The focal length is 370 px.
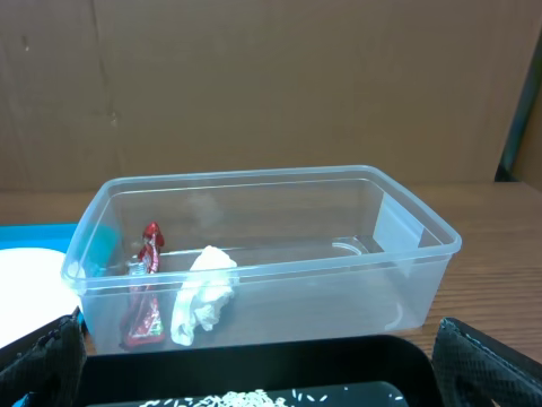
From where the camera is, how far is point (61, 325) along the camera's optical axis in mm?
85

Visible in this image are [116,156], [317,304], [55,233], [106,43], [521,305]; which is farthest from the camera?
[116,156]

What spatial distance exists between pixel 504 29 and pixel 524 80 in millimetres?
99

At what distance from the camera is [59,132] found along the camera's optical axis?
56.4cm

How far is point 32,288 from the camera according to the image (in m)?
0.371

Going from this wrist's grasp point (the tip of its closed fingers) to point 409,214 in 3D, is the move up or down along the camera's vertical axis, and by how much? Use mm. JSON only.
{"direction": "up", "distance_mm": 24}

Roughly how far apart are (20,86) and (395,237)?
0.565 meters

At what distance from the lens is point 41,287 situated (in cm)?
37.2

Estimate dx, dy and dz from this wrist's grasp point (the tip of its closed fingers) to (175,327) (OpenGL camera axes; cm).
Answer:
(-7.3, -6.5, -19.6)

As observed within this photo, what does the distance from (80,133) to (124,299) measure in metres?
0.403

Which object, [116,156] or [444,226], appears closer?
[444,226]

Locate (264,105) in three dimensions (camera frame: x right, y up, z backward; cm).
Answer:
(-1.0, 15.7, -58.8)

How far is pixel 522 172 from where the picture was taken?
698 mm

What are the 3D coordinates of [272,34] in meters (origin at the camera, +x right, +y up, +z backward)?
(0.002, 0.251, -0.542)

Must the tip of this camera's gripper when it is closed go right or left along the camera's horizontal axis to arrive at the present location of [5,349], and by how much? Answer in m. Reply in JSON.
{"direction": "left", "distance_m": 0.049}

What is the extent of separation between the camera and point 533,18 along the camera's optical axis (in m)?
0.583

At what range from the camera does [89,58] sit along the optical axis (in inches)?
20.54

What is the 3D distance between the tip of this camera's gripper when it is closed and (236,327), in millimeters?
222

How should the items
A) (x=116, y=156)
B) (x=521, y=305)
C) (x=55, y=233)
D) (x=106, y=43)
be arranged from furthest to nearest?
1. (x=116, y=156)
2. (x=106, y=43)
3. (x=55, y=233)
4. (x=521, y=305)

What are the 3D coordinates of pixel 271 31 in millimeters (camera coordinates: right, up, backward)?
(0, 255, -540)

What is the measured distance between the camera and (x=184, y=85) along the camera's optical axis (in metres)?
0.558

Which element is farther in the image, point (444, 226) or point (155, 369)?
point (444, 226)

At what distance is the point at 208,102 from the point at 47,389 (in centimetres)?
53.6

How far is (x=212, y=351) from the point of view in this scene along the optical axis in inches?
10.41

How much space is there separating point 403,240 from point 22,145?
0.580 meters

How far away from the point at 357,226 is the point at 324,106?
0.742 feet

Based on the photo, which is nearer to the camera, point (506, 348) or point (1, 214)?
point (506, 348)
